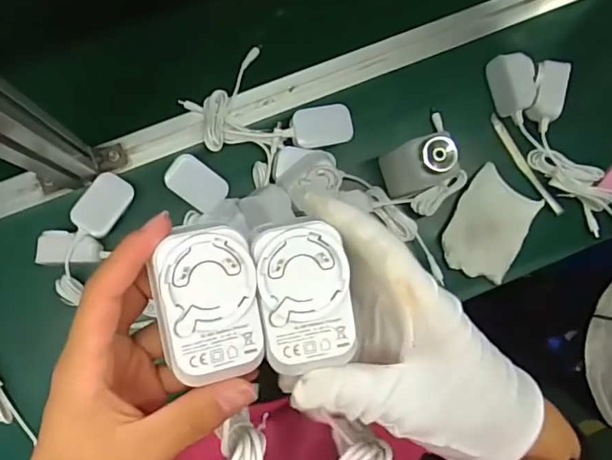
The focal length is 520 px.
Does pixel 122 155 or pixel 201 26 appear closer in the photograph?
pixel 122 155

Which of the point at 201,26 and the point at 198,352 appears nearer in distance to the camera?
the point at 198,352

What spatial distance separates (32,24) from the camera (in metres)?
0.59

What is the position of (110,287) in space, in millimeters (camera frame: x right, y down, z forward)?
(-80, 24, 209)

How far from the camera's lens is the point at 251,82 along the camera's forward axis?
2.128 ft

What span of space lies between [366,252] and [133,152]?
45.8 centimetres

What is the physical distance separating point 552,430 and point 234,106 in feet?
1.63

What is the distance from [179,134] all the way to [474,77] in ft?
1.23

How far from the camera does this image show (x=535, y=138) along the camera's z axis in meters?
0.66

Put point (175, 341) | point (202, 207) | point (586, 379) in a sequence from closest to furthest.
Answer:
point (175, 341)
point (202, 207)
point (586, 379)

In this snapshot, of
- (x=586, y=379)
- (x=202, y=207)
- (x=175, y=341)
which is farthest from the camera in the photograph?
(x=586, y=379)

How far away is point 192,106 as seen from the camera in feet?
2.04

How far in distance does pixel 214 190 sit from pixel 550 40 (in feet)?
1.54

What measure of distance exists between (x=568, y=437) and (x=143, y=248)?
22.7 cm

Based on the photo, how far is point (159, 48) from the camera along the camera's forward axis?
2.243ft

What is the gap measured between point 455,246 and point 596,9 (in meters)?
0.37

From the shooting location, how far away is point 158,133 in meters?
0.62

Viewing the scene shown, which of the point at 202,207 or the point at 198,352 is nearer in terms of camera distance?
the point at 198,352

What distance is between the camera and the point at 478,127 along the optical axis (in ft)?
2.20

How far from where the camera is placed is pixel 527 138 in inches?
25.94

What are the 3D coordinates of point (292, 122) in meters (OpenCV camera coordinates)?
(-0.016, -0.123, 0.600)

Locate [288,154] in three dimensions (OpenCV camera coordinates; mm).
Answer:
(-20, -86, 601)

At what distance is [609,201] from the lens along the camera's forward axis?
0.65m
